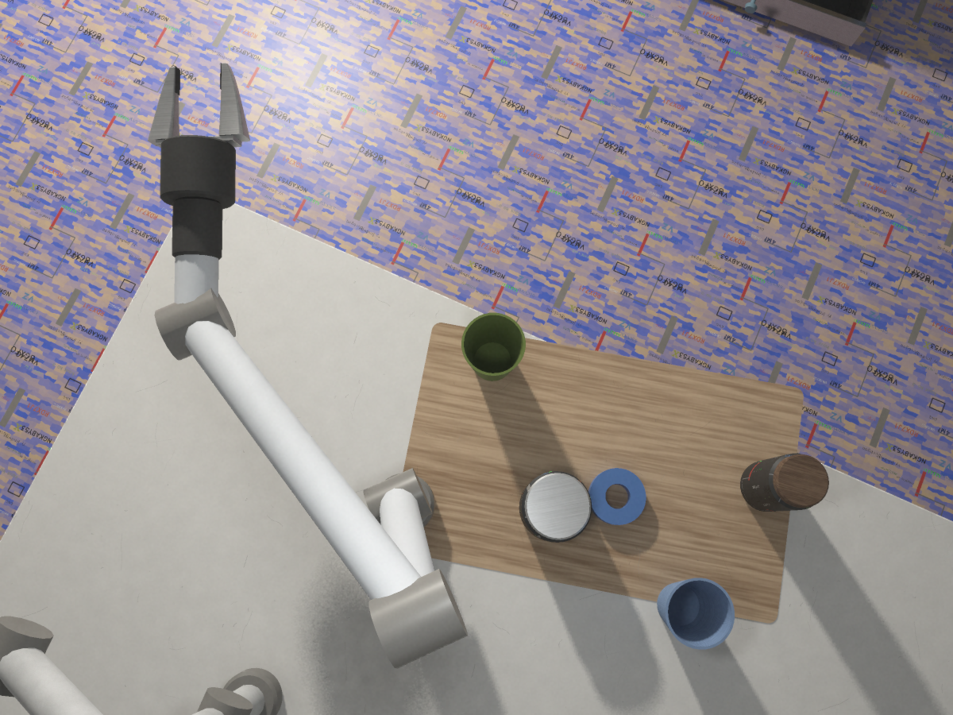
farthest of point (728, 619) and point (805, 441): point (805, 441)
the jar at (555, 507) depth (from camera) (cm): 104.3
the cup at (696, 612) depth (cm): 110.9
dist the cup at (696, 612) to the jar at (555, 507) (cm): 24.3
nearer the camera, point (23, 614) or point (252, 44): point (23, 614)
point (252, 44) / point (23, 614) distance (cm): 141.0
